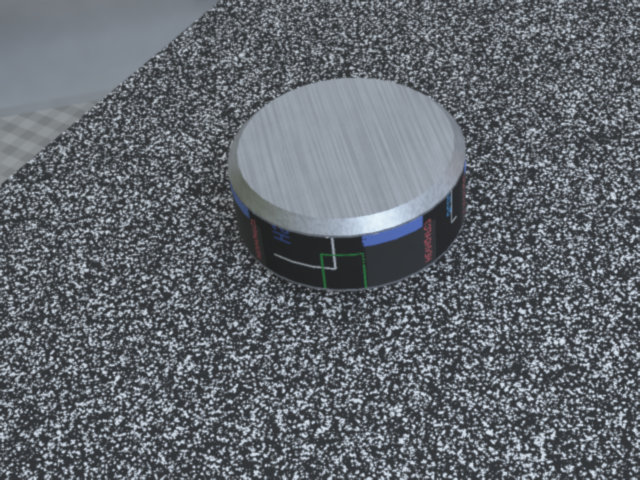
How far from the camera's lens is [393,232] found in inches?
15.64

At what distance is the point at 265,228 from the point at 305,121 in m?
0.049

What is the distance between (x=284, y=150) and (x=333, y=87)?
0.127 ft

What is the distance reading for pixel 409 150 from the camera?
1.366 ft

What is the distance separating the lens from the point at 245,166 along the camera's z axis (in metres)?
0.418

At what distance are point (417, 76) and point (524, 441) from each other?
0.625 ft

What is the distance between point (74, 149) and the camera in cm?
48.9

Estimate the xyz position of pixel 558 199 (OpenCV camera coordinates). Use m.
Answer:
(0.089, -0.015, 0.443)

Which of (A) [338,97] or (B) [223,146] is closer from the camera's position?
(A) [338,97]

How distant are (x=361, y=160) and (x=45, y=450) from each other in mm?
143

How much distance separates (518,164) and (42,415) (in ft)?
0.657

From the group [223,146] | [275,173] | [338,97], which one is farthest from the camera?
[223,146]

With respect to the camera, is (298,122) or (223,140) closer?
(298,122)

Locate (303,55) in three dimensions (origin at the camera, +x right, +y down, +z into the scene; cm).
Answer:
(-0.7, -8.1, 52.2)

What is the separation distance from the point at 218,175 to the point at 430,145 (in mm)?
95

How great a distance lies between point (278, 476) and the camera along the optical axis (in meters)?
0.366

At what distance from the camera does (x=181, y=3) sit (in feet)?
5.917

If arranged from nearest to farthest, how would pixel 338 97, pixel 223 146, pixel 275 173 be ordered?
pixel 275 173, pixel 338 97, pixel 223 146

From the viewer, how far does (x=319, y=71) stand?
0.512 meters

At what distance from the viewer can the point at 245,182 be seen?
1.353 feet

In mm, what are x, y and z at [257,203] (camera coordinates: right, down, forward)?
(-21, -12, 406)

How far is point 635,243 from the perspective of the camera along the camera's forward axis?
423 mm

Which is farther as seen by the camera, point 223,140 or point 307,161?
point 223,140
